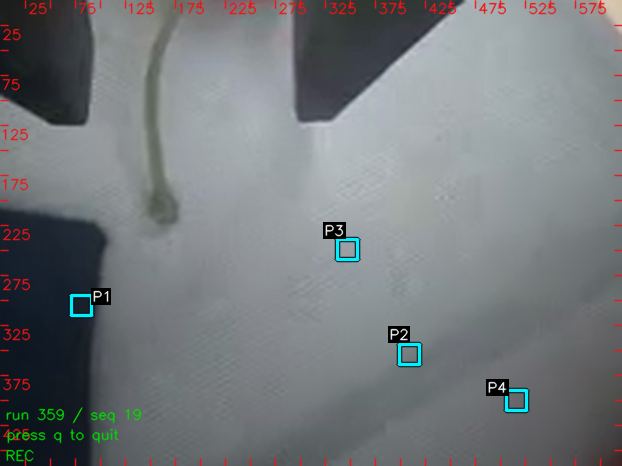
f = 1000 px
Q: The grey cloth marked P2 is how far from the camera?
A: 126 mm.
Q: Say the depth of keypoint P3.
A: 128 mm.
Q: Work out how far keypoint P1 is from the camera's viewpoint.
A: 119 mm.
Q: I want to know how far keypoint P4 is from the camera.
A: 126 mm.
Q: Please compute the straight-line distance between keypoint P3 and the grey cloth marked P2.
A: 15 mm.
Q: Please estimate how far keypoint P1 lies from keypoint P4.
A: 55 mm.
